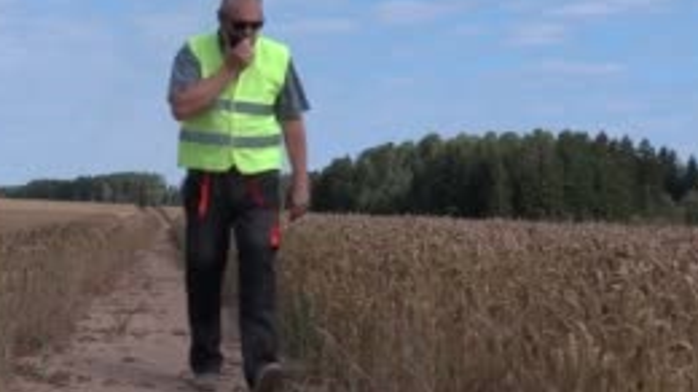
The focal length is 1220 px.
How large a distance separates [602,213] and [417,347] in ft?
217

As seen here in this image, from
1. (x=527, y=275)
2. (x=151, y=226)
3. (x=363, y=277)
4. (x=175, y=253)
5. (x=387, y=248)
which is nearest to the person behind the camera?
(x=527, y=275)

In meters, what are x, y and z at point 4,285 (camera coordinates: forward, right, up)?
(8.27, -2.39, -0.63)

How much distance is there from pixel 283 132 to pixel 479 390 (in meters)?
2.75

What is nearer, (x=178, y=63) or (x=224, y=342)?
(x=178, y=63)

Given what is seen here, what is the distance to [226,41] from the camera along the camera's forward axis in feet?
23.7

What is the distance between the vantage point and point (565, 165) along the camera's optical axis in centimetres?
7688

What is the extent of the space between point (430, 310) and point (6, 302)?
3260 millimetres

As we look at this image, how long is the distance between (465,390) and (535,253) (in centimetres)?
363

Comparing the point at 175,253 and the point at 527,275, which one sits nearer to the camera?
the point at 527,275

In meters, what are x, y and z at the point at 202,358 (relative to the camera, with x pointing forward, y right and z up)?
(7.94, -0.95, -1.06)

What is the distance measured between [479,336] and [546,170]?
6805cm

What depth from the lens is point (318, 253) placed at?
1171 centimetres

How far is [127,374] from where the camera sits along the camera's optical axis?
8.55 metres

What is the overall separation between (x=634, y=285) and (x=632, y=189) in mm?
76684

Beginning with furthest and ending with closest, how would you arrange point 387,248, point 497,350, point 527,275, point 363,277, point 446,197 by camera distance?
point 446,197 → point 387,248 → point 363,277 → point 527,275 → point 497,350

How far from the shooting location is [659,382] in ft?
12.5

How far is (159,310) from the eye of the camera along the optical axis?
48.5 feet

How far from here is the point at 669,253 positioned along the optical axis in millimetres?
8398

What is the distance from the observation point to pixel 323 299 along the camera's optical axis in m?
8.88

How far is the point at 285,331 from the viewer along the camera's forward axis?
33.3 ft

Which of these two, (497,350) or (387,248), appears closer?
(497,350)

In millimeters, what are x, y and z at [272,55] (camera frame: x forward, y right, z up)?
(7491, -470, 862)
